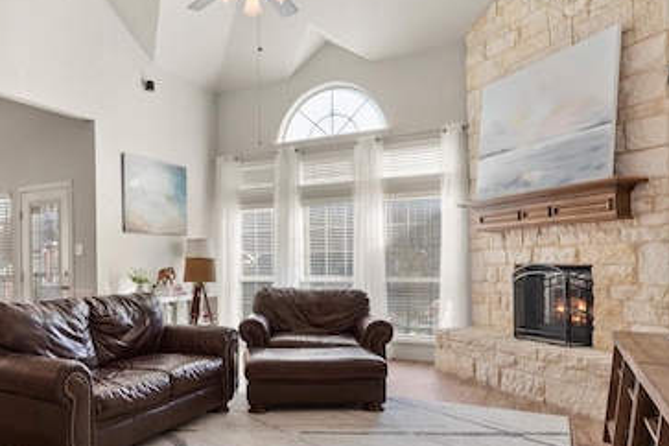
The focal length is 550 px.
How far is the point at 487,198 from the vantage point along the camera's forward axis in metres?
5.70

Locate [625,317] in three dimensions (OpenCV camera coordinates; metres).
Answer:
(2.22, 0.76, 4.75)

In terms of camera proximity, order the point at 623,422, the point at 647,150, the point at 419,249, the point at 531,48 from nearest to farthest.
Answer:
the point at 623,422 → the point at 647,150 → the point at 531,48 → the point at 419,249

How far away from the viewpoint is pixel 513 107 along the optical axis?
18.2 ft

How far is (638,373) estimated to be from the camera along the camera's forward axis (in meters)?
2.60

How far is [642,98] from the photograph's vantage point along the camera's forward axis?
4.76 m

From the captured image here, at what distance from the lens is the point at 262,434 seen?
361 centimetres

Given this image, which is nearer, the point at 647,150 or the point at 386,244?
the point at 647,150

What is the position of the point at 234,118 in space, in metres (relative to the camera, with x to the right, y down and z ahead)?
(-1.41, -1.43, 7.67)

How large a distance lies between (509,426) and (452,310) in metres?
2.17

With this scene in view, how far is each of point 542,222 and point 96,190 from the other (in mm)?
4334

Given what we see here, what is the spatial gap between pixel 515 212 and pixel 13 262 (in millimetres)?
5693

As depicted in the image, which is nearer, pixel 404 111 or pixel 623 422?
pixel 623 422

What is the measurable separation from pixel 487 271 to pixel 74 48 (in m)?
4.79

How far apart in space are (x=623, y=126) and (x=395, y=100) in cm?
259

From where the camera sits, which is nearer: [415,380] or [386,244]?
[415,380]

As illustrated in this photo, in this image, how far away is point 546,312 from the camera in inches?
208

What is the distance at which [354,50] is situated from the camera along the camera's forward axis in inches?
269

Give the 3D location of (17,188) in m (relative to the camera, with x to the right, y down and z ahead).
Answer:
(-3.87, -0.43, 6.24)

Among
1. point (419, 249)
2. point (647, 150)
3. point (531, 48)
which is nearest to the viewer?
point (647, 150)

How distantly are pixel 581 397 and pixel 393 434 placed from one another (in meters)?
1.61

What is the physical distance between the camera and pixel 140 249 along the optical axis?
6158mm

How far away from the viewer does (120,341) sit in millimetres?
3858
